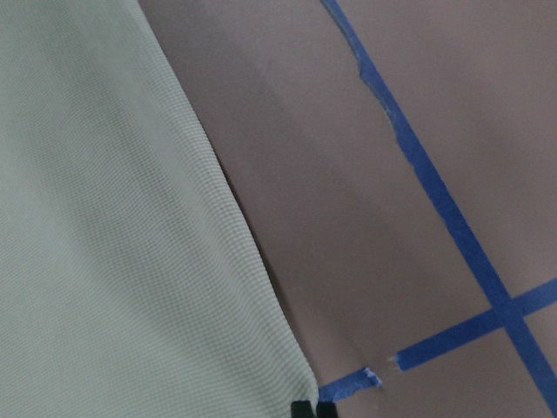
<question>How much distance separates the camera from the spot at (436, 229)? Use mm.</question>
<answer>The spot at (436, 229) sits about 206 millimeters away.</answer>
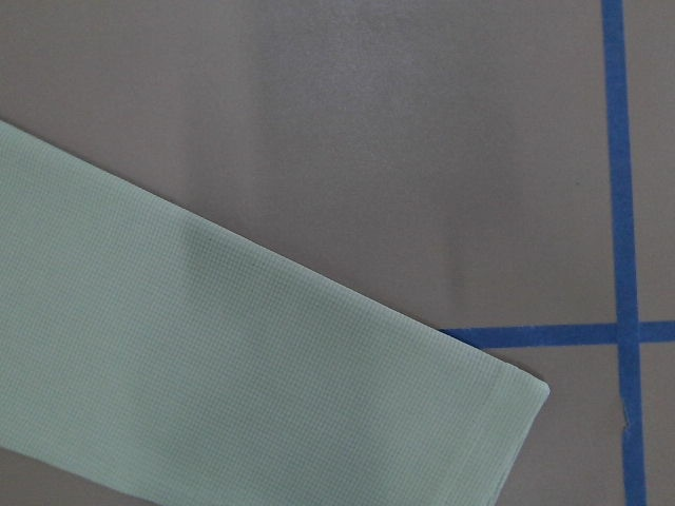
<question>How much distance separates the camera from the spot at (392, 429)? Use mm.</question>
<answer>The spot at (392, 429) sits about 235 millimeters away.</answer>
